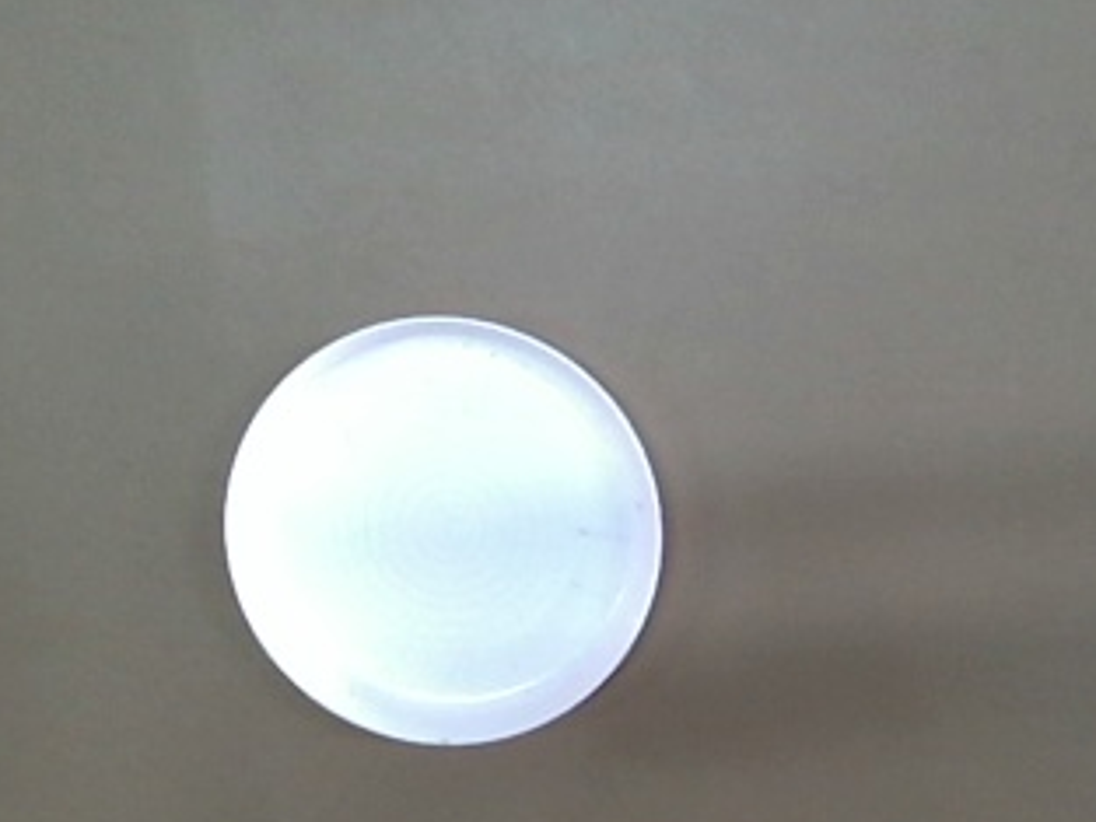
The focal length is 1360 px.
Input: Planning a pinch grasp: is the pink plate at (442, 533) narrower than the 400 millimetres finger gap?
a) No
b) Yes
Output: b) Yes
